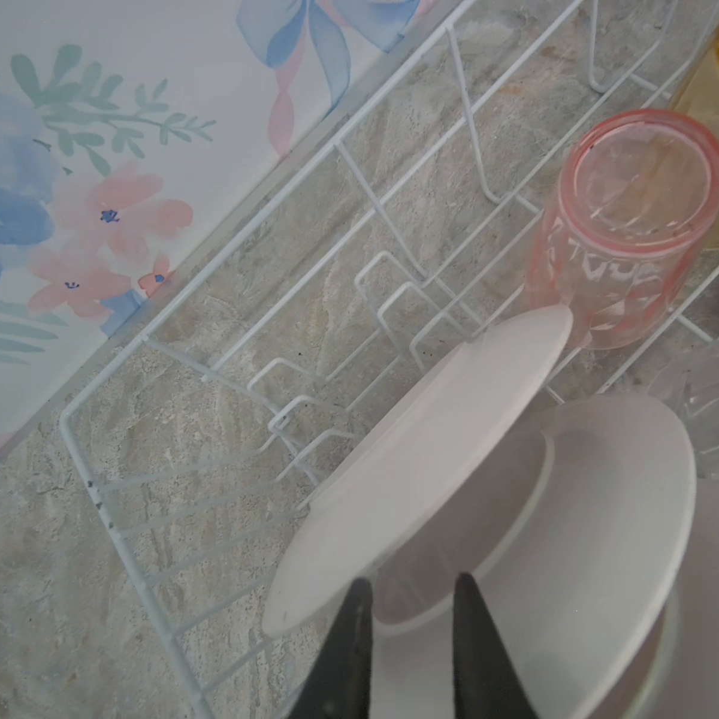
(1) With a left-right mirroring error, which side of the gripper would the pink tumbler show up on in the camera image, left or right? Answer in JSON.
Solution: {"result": "left"}
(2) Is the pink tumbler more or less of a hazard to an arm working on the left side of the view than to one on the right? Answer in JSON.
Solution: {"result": "less"}
